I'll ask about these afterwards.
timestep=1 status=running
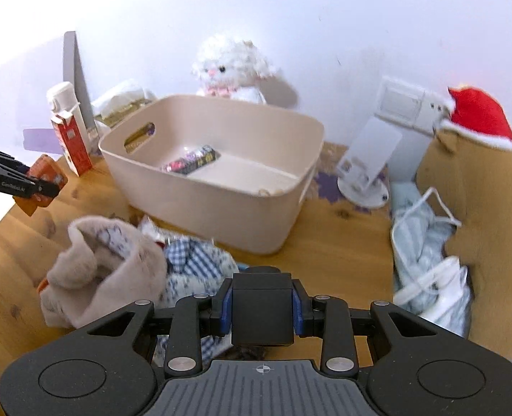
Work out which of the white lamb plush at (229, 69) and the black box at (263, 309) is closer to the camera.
the black box
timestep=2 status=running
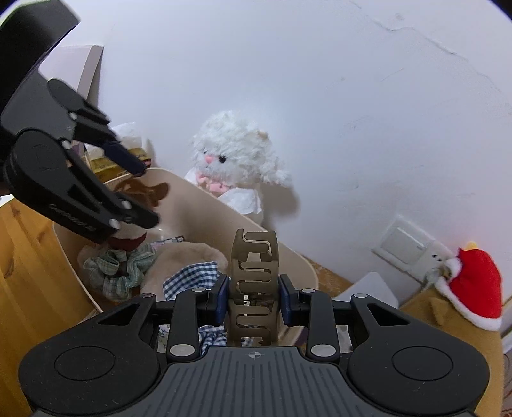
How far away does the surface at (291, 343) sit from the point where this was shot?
approx. 18.6 cm
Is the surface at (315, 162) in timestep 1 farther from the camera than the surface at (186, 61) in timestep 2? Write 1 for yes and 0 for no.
0
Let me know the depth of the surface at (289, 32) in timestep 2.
approx. 27.9 cm
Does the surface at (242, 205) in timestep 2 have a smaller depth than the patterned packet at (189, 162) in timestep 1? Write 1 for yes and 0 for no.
1
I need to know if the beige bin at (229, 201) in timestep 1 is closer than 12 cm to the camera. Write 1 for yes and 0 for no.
0
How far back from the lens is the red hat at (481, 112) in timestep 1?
approx. 29.8 cm
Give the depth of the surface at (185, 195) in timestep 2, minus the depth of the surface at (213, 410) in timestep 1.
31.0 cm
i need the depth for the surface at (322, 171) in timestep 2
approx. 38.0 cm
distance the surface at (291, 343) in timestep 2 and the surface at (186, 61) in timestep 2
approx. 48.6 cm
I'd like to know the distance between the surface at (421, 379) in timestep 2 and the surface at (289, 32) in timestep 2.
approx. 41.4 cm
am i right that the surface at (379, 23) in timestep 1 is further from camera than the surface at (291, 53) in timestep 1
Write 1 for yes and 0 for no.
0
